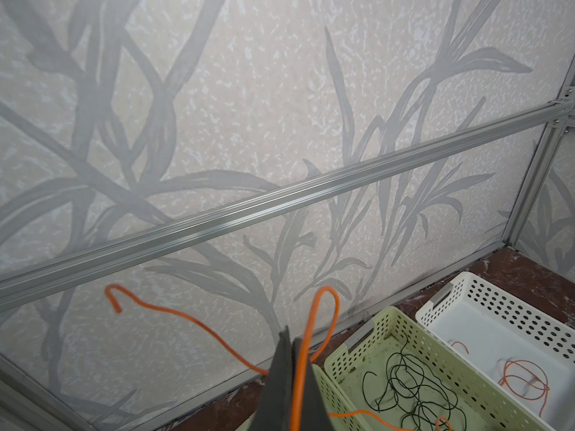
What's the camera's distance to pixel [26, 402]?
36.8 cm.
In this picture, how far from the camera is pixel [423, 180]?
54.5 cm.
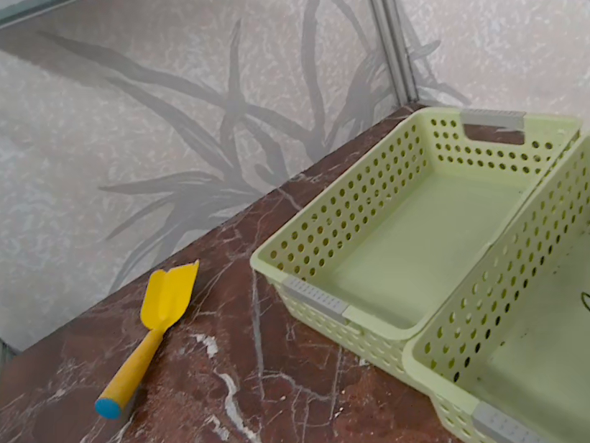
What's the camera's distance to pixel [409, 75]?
83.7 cm.
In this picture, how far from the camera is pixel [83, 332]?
66.8 cm.
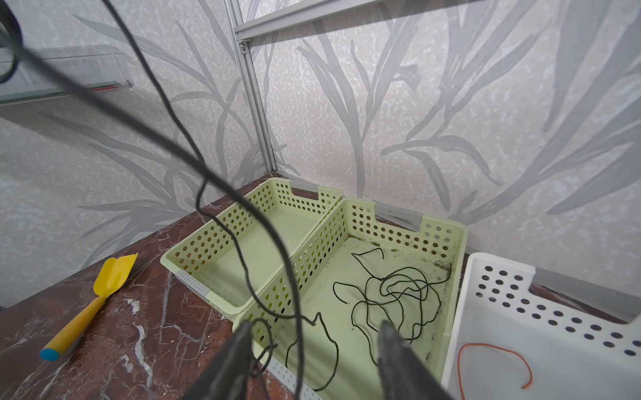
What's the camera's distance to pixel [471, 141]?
36.3 cm.
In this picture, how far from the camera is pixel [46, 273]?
52.8 cm.
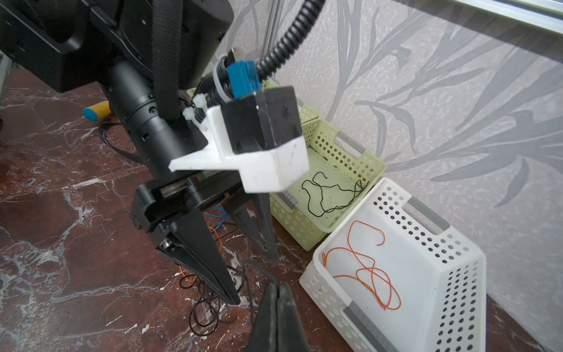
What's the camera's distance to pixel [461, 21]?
38.8 cm.
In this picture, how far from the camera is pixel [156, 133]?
14.9 cm.
